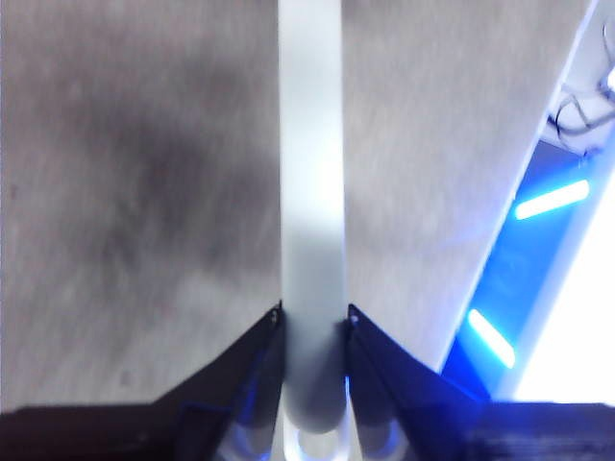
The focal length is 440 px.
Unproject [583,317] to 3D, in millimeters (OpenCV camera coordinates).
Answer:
(139, 45, 226)

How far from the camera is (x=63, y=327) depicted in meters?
0.241

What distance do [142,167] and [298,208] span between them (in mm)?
155

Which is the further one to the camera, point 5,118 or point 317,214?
point 5,118

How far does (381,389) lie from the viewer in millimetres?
86

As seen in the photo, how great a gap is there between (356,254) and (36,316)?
0.591 feet

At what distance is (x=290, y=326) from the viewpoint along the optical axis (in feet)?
0.376

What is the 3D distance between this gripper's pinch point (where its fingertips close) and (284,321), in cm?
1.9

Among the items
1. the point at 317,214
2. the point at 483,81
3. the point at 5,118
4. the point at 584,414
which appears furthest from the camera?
the point at 5,118

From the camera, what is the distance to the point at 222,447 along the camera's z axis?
0.236 feet

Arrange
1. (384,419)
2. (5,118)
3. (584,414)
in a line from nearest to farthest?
(584,414)
(384,419)
(5,118)

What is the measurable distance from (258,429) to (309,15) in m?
0.100

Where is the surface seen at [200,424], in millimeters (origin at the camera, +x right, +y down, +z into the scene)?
(-16, 28, 62)

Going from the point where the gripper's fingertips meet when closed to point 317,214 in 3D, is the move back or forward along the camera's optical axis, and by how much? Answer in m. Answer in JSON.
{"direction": "back", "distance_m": 0.020}

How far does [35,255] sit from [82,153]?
0.207ft

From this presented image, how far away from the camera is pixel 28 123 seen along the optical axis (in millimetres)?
243

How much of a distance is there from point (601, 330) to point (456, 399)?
0.642 ft

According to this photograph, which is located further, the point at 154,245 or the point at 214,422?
the point at 154,245

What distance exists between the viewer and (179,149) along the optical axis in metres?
0.236

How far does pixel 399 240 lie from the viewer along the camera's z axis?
0.227 metres

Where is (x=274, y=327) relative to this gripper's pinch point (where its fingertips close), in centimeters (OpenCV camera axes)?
(-1.0, -0.2, -2.0)

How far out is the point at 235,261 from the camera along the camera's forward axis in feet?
0.764

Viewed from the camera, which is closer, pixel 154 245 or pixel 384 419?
pixel 384 419

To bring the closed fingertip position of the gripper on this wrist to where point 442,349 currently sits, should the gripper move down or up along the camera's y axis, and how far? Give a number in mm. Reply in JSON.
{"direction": "down", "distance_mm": 34}

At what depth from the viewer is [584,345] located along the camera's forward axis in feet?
0.743

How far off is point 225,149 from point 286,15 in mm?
130

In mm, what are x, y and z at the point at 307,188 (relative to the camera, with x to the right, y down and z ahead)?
(-2, -11, 112)
